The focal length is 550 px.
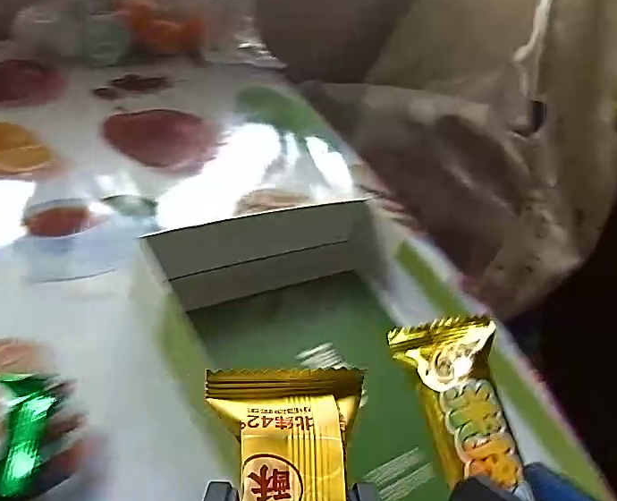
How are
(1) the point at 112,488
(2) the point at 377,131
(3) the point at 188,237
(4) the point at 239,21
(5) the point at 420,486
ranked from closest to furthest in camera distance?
1. (1) the point at 112,488
2. (5) the point at 420,486
3. (3) the point at 188,237
4. (4) the point at 239,21
5. (2) the point at 377,131

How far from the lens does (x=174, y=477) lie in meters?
0.204

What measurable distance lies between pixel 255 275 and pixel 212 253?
29mm

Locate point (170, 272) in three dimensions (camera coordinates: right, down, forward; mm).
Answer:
(-70, 10, 273)

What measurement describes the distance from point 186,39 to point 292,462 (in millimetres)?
448

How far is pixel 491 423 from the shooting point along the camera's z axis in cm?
15.2

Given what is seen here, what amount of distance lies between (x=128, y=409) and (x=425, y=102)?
54.2cm

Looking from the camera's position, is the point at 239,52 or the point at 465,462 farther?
the point at 239,52

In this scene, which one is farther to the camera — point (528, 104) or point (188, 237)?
point (528, 104)

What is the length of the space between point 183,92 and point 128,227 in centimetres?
18.4

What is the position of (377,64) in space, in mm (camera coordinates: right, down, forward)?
(93, -252, 709)

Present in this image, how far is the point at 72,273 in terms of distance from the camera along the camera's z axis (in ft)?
0.870

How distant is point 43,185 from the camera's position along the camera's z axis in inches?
12.14

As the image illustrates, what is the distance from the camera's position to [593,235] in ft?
2.103

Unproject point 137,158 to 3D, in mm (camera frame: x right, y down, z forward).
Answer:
(-113, -64, 355)

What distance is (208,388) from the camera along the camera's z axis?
12.4cm

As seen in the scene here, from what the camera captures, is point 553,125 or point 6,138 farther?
point 553,125

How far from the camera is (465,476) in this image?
145 mm

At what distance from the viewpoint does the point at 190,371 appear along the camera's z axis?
22.2 centimetres

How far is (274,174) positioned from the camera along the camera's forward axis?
0.386 m

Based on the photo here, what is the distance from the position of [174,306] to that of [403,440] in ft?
0.410

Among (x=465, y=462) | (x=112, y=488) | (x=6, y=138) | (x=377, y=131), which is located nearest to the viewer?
(x=465, y=462)

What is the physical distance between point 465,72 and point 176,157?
1.598ft
